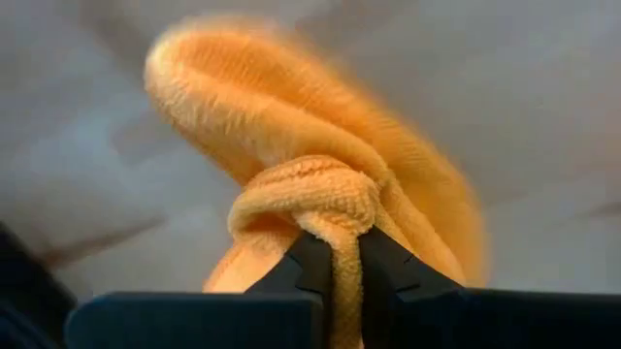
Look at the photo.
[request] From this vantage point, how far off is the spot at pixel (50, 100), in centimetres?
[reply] 12.3
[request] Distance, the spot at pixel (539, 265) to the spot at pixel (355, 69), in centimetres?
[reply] 11.0
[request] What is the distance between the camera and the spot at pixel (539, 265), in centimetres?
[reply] 12.9
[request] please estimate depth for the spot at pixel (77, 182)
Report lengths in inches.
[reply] 5.5
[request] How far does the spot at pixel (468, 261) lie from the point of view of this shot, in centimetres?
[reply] 12.5
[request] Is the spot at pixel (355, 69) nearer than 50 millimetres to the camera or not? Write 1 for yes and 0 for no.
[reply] 0
